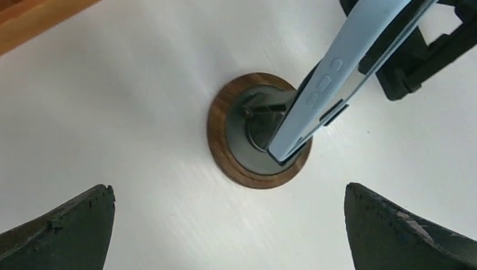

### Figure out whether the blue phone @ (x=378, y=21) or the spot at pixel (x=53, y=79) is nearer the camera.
blue phone @ (x=378, y=21)

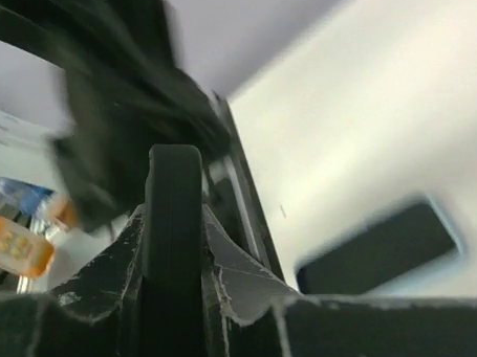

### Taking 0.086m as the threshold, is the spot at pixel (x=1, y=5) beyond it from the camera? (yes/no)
Yes.

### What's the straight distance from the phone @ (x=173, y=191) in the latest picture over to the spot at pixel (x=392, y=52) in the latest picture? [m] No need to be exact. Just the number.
0.52

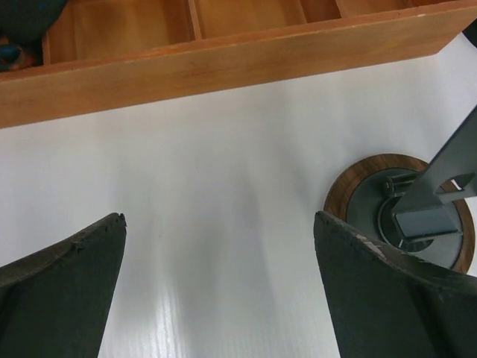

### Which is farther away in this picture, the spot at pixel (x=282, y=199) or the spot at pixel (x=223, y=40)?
spot at pixel (x=282, y=199)

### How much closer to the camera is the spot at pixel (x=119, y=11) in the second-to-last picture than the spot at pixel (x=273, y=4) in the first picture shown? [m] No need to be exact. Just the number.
0.09

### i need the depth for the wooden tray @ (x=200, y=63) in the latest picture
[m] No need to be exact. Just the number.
0.19

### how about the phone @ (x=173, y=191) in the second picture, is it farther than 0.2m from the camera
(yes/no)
No.

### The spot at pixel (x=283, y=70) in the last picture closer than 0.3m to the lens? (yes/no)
Yes.

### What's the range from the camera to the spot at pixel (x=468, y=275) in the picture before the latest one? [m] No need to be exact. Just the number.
0.38

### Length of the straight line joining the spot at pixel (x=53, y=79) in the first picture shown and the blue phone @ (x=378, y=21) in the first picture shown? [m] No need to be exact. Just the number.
0.22

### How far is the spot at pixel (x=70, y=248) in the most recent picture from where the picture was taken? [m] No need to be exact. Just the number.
0.10

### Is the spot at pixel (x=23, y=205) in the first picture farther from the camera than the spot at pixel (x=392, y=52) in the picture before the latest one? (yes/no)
No.

